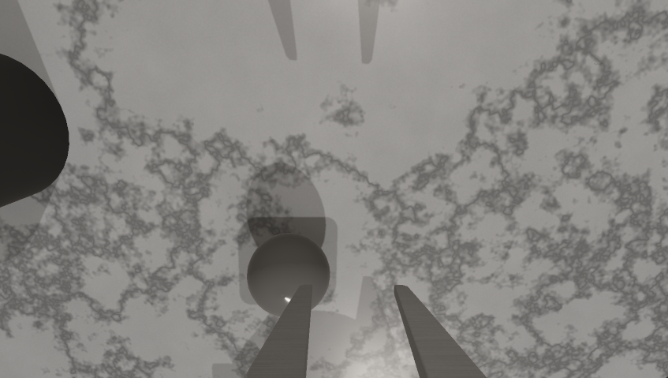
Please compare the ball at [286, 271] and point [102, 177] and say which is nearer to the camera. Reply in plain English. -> I'd say the ball at [286, 271].
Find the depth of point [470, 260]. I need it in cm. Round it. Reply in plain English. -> Approximately 23 centimeters.
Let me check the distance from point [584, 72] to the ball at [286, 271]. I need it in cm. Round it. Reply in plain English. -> approx 18 centimeters
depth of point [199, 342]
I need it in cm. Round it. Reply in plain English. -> 24 centimeters.
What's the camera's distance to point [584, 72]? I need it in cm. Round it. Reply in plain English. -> Its depth is about 20 centimeters.
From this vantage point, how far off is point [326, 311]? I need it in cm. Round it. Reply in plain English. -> I'd estimate 24 centimeters.
